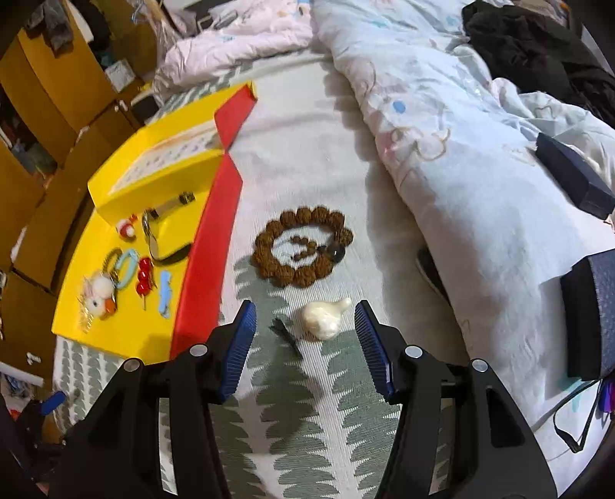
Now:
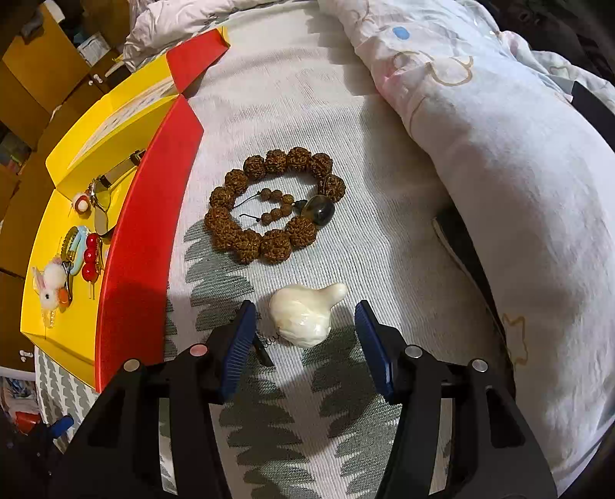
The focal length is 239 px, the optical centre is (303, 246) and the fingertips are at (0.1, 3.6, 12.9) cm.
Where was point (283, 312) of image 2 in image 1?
[309, 315]
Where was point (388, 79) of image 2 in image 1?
[387, 152]
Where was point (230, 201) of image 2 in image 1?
[271, 243]
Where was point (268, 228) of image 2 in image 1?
[299, 264]
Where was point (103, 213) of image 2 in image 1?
[154, 240]
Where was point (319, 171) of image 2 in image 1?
[335, 224]
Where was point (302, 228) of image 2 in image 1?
[323, 264]
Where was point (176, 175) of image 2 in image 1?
[226, 219]
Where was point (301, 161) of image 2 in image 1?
[322, 216]
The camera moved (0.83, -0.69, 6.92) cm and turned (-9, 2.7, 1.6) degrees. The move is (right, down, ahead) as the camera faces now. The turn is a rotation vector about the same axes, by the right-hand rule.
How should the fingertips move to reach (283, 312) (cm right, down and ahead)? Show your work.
Same point in image 1: (309, 315)
Lens distortion: small
Corrected for the turn = (309, 315) rotated by (9, -2.7, -1.6) degrees = (299, 276)
Parallax in y = 276 - 312 = -36 px
Pixels from centre = 276 - 246 = 30 px
Depth = (focal length × move down - pixels from centre × move ahead) / parallax = (239 × (-0.69) - 30 × 6.92) / (-36) = (-164.91 - 207.6) / (-36) = -372.51 / (-36) = 10.3 cm
Right of the camera = (x - centre x) × depth / focal length = (283 - 303) × 10.3 / 239 = -0.9 cm
Down from the camera = (y - centre y) × depth / focal length = (312 - 246) × 10.3 / 239 = 2.8 cm
From the fingertips = (right, down, depth) - fingertips = (-0.9, 2.8, 10.3) - (0.1, 3.6, 12.9) = (-1.0, -0.8, -2.6) cm
Would the fingertips close on that exact spot? maybe
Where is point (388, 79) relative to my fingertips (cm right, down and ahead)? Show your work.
Same point in image 1: (387, 152)
Lens distortion: too large to triangulate
Depth by eye ≈ 14.5 cm
Right of the camera ≈ 6.7 cm
Down from the camera ≈ -13.2 cm
From the fingertips = (right, down, depth) - fingertips = (6.7, -13.2, 14.5) - (0.1, 3.6, 12.9) = (6.6, -16.8, 1.6) cm
Would the fingertips close on that exact spot? no
